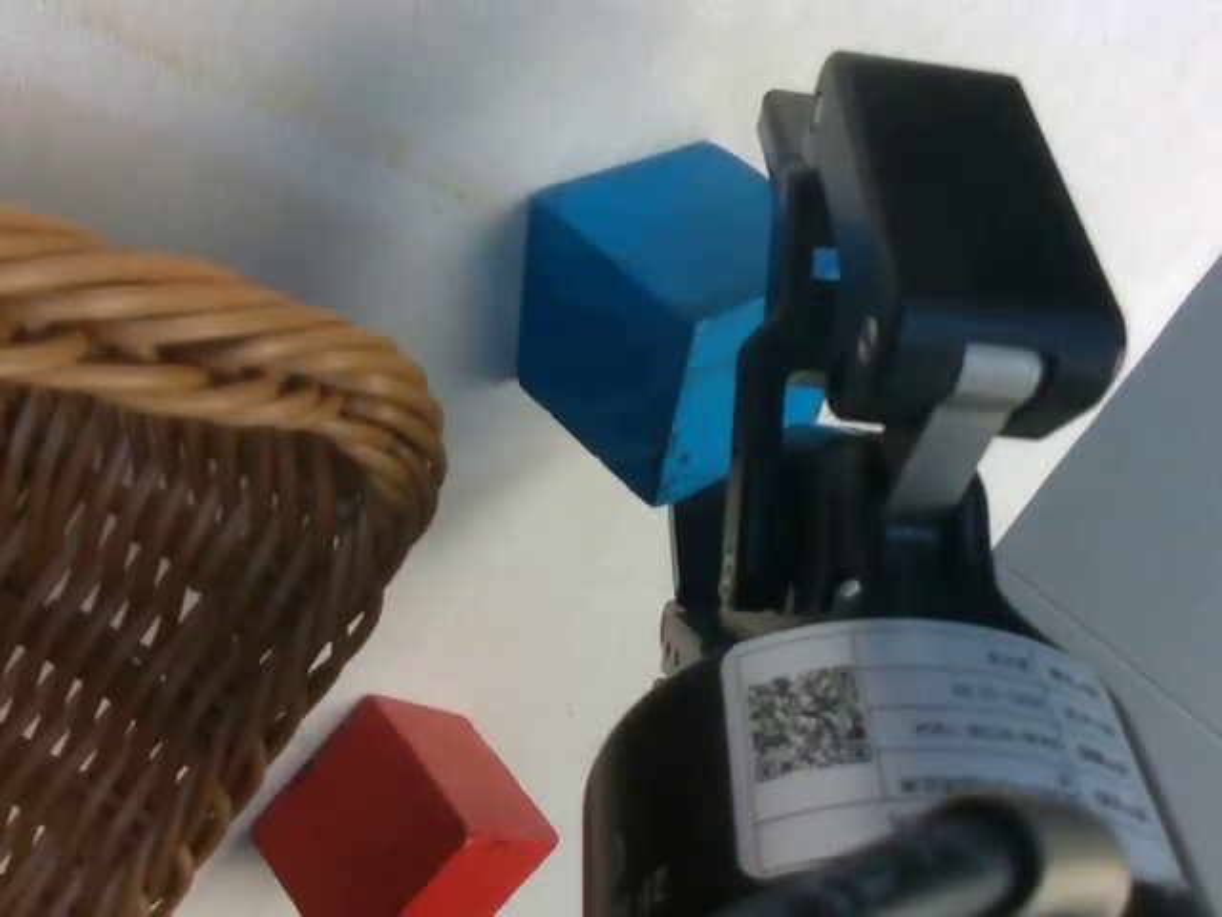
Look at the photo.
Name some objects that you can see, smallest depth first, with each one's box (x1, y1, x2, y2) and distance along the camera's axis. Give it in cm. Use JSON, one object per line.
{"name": "brown wicker basket", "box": [0, 210, 445, 917], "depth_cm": 17.0}
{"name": "red cube", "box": [254, 697, 558, 917], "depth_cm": 29.0}

